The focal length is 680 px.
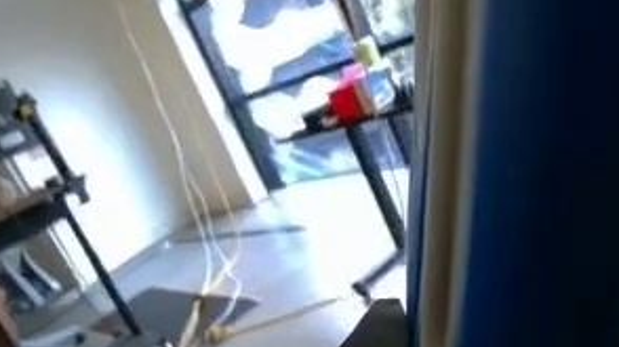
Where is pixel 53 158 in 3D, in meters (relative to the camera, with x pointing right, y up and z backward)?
(-1.147, 0.061, -3.214)

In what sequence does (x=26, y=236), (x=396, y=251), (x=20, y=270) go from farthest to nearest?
(x=20, y=270) > (x=396, y=251) > (x=26, y=236)

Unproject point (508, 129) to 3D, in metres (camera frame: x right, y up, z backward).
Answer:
(0.013, 0.003, -0.045)

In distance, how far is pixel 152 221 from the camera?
544.1cm

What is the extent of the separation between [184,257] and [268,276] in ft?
4.408

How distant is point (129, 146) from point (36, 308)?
155.7 centimetres

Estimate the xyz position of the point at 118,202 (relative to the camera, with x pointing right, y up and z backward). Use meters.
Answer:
(-1.422, -0.230, -5.304)

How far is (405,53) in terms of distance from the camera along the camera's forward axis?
4394 mm

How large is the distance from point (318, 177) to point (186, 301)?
1.658 metres

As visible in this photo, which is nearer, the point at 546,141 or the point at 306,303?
the point at 546,141

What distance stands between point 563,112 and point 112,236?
17.894 feet

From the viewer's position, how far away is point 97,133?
5251 millimetres

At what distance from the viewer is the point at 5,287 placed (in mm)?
3885

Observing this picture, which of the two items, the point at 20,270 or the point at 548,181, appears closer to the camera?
the point at 548,181

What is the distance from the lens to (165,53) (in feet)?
18.256

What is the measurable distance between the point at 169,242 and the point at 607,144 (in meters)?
5.638

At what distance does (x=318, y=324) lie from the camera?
3201mm

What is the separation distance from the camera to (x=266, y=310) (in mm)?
3656

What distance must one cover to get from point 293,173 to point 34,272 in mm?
2108

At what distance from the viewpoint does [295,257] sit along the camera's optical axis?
14.059 feet

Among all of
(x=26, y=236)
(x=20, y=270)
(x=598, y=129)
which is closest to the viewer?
(x=598, y=129)

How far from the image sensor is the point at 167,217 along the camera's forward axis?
18.063ft
